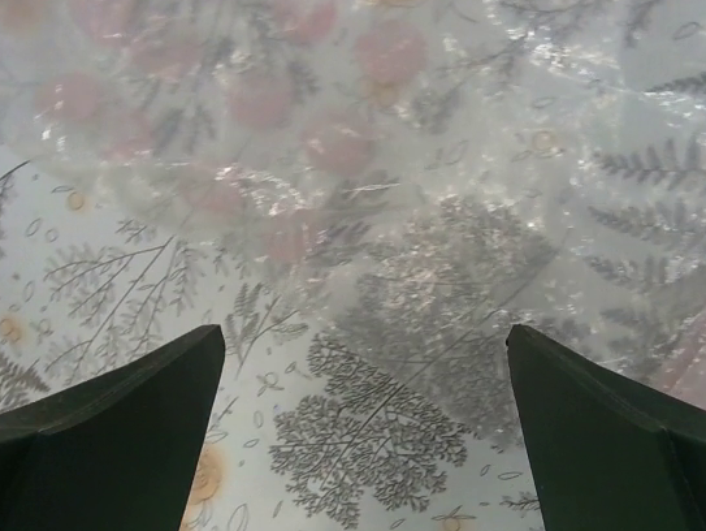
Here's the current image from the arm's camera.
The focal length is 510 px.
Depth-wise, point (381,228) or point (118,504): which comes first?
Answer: Point (118,504).
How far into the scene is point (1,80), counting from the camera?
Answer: I'd say 9.9 inches.
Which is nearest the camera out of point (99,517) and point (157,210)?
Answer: That would be point (99,517).
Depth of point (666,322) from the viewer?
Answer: Around 7.1 inches.
